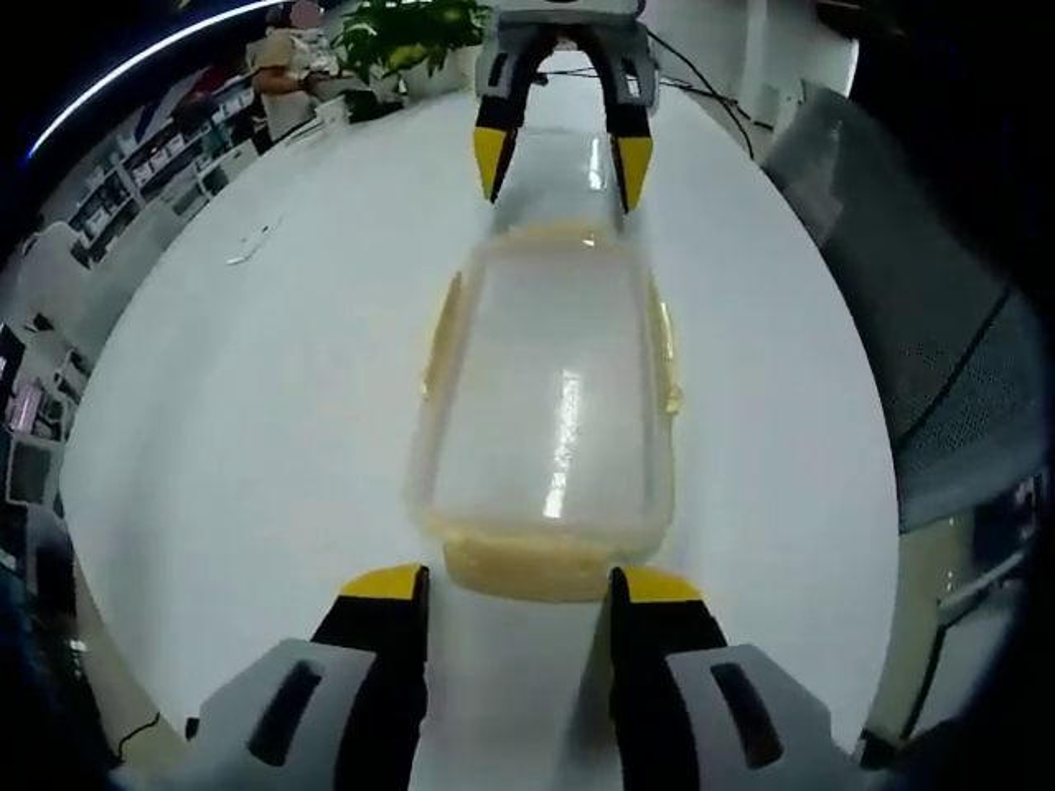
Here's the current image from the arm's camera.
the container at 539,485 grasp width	12 centimeters
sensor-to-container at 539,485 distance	14 centimeters
